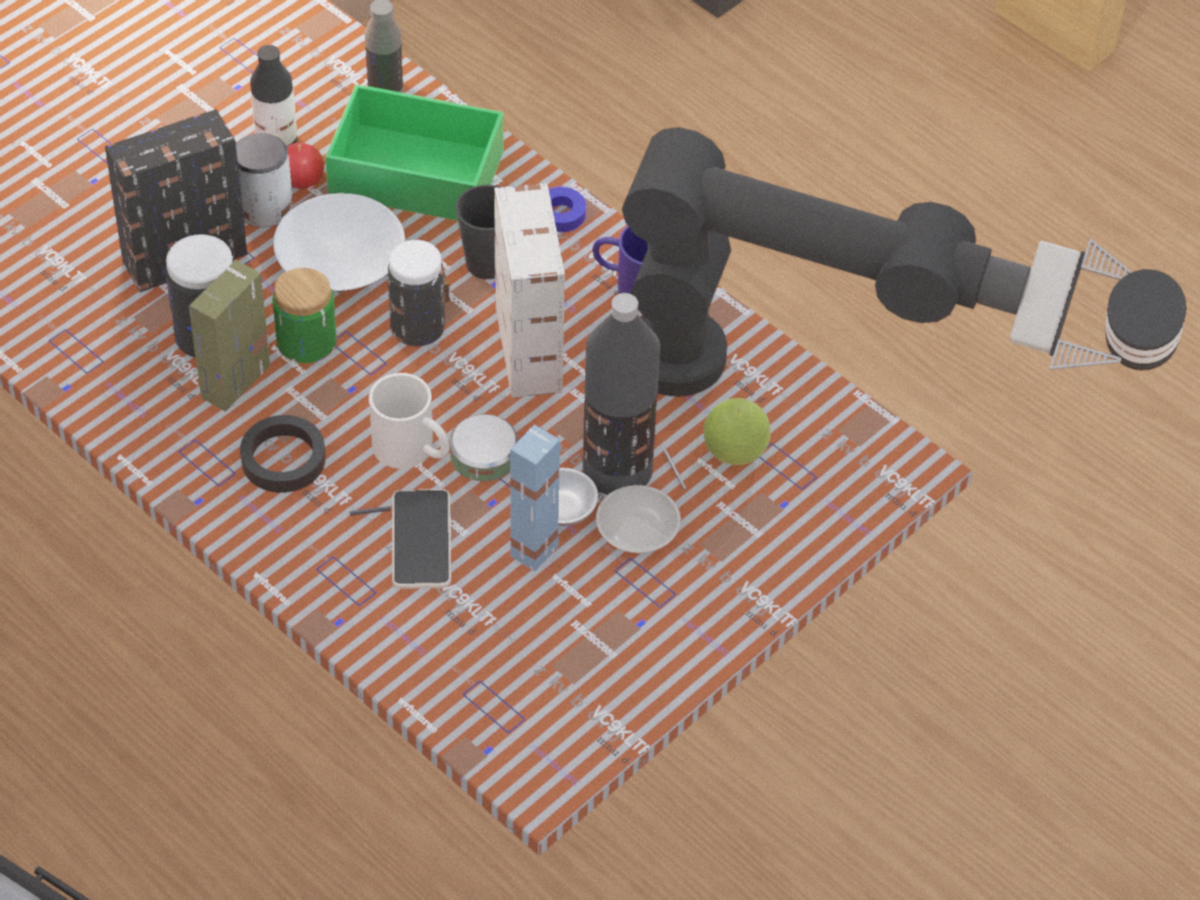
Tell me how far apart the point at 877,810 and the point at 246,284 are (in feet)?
4.505

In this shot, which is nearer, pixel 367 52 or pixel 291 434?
pixel 291 434

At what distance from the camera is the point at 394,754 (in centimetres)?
445.3

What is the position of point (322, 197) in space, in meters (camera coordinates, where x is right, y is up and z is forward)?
(-0.366, 0.333, 3.910)

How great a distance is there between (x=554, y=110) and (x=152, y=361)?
5.531ft

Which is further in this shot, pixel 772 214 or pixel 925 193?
pixel 925 193

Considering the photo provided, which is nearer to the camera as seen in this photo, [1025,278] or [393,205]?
[1025,278]

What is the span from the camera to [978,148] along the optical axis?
5272 mm

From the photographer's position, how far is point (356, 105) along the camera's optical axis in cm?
399.5

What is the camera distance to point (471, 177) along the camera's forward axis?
13.063 feet

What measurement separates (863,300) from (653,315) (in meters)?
1.439

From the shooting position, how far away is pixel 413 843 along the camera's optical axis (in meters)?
4.358

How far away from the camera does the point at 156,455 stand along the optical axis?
3678mm

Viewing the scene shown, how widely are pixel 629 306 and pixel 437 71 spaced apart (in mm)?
2024

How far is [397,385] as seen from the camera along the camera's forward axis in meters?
3.660

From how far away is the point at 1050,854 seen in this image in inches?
172.04

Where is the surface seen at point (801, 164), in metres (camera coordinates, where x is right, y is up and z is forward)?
(0.356, 0.505, 5.238)
